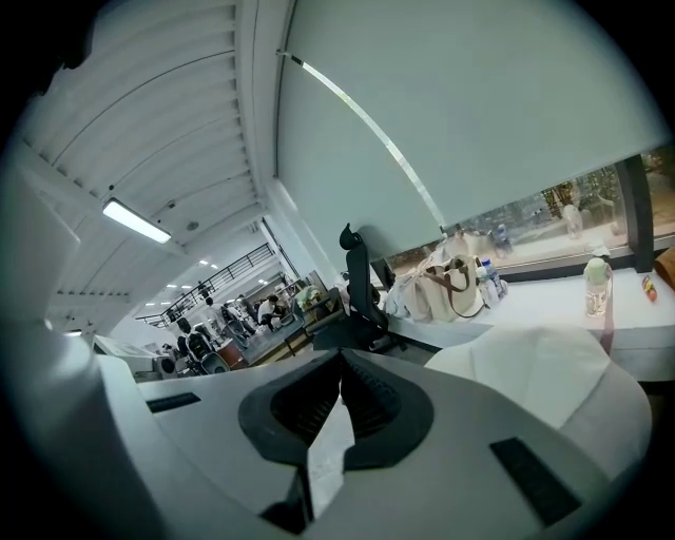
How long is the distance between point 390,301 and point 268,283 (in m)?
4.334

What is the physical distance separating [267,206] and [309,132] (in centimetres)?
221.3

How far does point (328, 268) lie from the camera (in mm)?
2352

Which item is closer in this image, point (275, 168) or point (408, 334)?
point (408, 334)

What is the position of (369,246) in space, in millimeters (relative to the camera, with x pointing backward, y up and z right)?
(-1319, 228, 252)

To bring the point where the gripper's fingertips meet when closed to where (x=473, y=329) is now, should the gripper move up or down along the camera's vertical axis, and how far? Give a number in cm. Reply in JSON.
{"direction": "down", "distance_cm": 21.1}

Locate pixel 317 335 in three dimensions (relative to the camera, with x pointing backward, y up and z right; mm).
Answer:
(-1326, -549, -192)

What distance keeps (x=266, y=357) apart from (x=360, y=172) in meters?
3.093

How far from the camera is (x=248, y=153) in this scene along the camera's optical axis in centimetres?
174.6

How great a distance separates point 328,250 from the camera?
2166 millimetres

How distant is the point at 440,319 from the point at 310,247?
6.389 feet

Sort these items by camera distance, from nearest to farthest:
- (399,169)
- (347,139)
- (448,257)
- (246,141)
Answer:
(399,169)
(347,139)
(448,257)
(246,141)

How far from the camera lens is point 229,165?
5.763 ft

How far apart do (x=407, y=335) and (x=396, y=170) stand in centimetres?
119.9

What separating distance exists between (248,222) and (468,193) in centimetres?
357.8

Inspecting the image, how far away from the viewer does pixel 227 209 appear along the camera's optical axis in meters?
2.570

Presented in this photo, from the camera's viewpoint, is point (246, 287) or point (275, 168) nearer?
point (275, 168)

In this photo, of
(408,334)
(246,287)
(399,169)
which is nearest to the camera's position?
(399,169)

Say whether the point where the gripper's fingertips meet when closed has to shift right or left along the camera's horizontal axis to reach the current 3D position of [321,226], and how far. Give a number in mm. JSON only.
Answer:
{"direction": "left", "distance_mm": 226}

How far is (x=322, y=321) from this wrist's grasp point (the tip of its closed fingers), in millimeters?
809

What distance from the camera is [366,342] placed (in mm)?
1005

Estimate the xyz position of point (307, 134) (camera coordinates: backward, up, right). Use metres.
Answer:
(-1.083, 1.180, -0.276)

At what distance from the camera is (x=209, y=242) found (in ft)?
8.739

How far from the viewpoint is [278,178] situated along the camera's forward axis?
2.242m

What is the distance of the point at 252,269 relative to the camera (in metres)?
4.493

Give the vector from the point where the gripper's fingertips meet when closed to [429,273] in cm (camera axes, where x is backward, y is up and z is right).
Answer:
(-66.7, 5.0, 48.2)

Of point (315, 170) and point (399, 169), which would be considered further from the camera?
point (315, 170)
